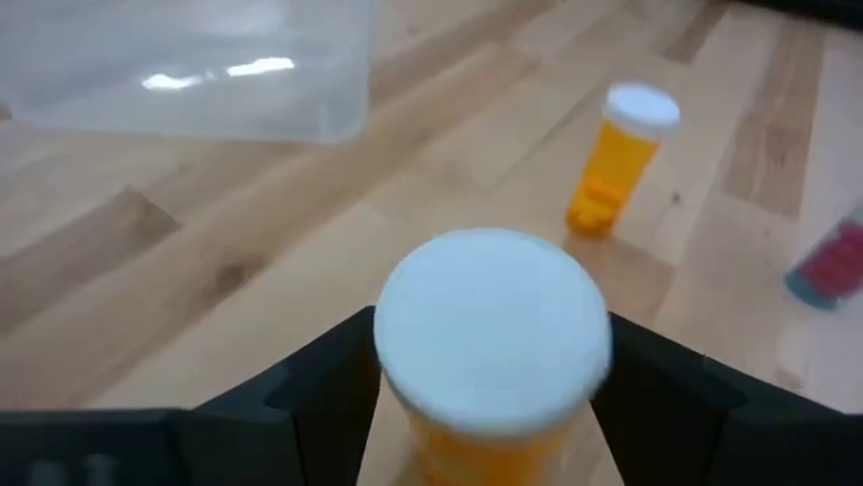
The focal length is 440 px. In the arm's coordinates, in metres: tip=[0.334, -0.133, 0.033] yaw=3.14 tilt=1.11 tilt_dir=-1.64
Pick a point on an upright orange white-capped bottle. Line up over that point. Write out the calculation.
Upright orange white-capped bottle: pixel (492, 354)
Spot straight below the gripper: (475, 323)
Gap right in the picture ≈ -0.003 m
Gap up in the picture ≈ -0.021 m
Picture right, in the arm's axes = (cos(yaw), sin(yaw)) = (cos(3.14), sin(3.14)) = (-1.000, 0.002)
Picture up, in the arm's axes = (-sin(yaw), cos(yaw)) = (-0.002, -1.000)
Move = gap right · picture right + gap up · picture up = -0.003 · (-1.000, 0.002) + (-0.021) · (-0.002, -1.000) = (0.003, 0.021) m
Target = tip + move = (0.334, -0.133) + (0.003, 0.021) = (0.337, -0.112) m
Distance to move = √(0.003² + 0.021²) = 0.021 m
Lined up before the move (within 0.02 m)? 0.021 ≥ 0.02, so no
